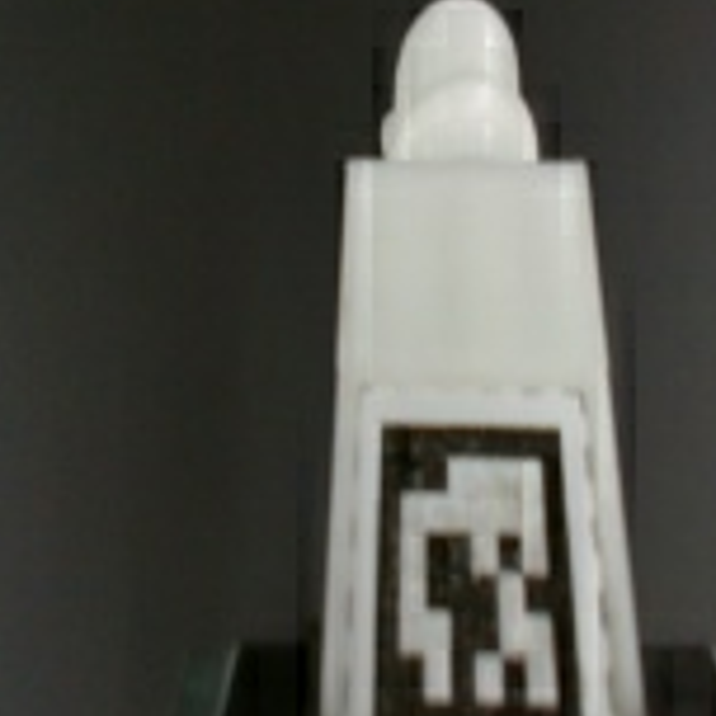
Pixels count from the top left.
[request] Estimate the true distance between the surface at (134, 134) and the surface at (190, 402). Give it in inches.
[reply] Roughly 1.9 in.
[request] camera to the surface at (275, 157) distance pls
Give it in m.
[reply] Roughly 0.215 m.
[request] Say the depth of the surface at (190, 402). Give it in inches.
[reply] Roughly 8.4 in.
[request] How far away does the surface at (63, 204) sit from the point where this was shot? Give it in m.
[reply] Roughly 0.219 m.
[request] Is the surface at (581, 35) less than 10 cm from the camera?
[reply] No.
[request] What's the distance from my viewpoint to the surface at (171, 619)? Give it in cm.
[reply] Roughly 20.8 cm.
